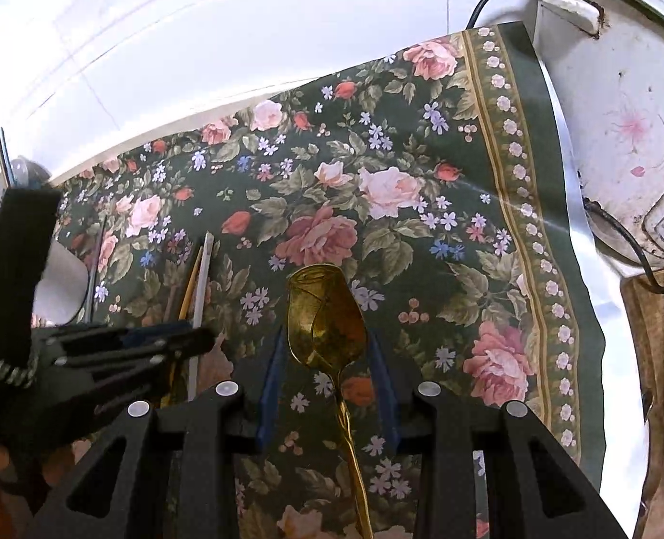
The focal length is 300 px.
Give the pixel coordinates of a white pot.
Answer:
(629, 102)

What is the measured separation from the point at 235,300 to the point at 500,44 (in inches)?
11.30

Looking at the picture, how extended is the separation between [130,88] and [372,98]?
301mm

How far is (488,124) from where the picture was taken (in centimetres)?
18.2

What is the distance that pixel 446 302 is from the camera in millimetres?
182

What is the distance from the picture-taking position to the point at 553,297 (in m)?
0.169

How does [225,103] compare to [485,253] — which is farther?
[225,103]

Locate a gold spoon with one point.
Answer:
[324,322]

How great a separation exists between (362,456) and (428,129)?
245mm

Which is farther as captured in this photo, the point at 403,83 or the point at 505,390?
the point at 403,83

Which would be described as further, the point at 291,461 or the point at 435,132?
the point at 435,132

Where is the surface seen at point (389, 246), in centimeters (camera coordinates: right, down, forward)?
(4.1, -1.7, 21.1)

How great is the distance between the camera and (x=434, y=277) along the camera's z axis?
192mm

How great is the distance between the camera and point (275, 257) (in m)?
0.222

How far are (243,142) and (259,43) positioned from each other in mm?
115

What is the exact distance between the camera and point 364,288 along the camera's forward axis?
195 millimetres

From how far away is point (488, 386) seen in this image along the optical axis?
155 millimetres

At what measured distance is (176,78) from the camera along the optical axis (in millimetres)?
259

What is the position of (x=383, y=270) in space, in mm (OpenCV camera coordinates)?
(35, 1, 201)
